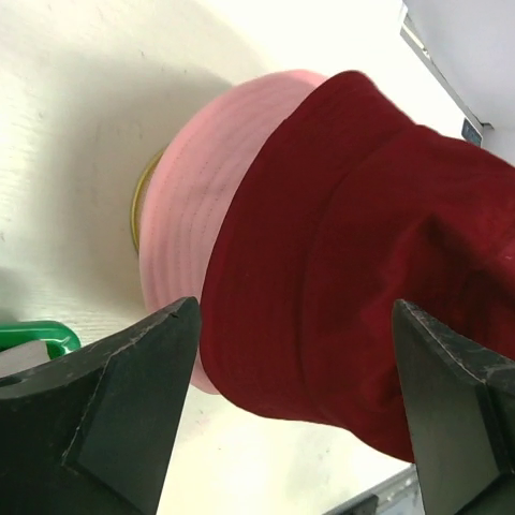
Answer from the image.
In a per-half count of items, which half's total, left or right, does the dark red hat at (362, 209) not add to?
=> Left.
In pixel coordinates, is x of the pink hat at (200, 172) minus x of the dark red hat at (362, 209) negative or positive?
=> Negative.
